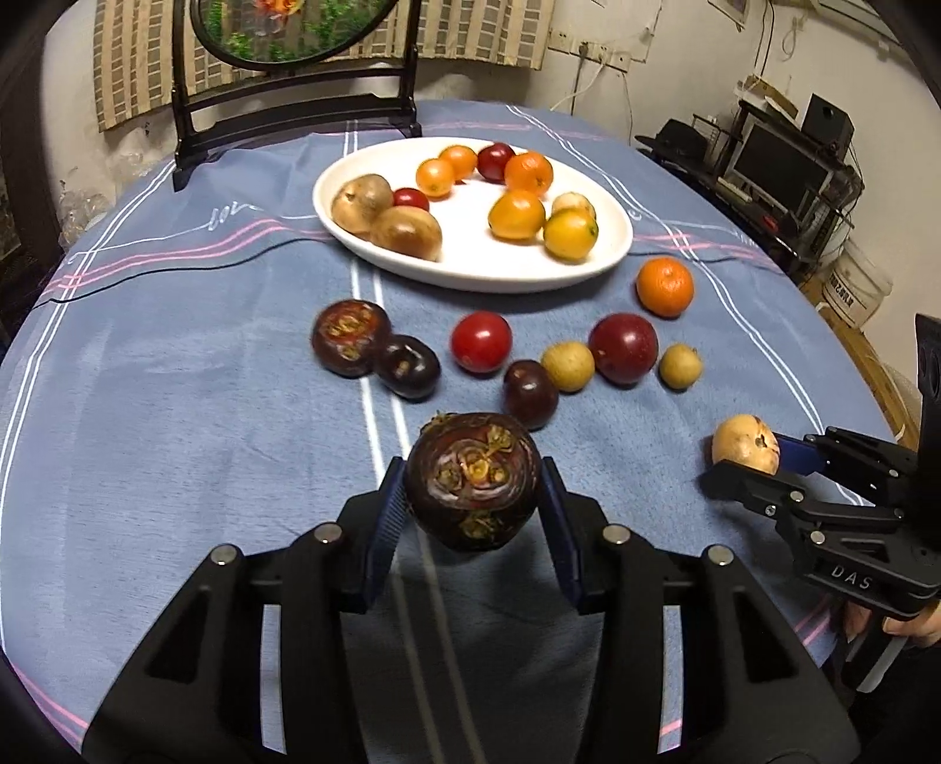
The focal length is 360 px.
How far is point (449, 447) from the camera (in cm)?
10.6
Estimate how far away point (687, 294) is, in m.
0.22
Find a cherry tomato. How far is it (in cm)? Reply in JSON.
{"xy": [481, 341], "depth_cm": 17.0}
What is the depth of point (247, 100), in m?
0.71
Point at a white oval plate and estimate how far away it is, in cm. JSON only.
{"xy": [470, 271], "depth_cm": 18.3}
